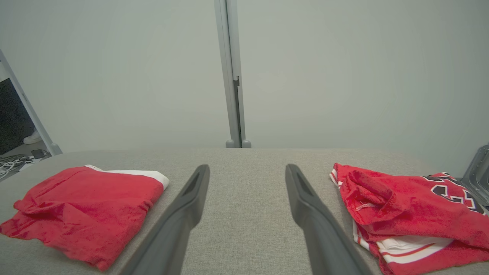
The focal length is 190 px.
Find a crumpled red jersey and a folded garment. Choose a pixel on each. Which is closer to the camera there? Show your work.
Crumpled red jersey: pixel (401, 206), depth ≈ 21.1 cm
Folded garment: pixel (84, 206), depth ≈ 25.0 cm
Compare the depths: 21.1 < 25.0
Answer: crumpled red jersey
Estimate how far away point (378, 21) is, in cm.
56.7
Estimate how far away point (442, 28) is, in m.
0.546
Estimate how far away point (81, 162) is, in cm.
49.3
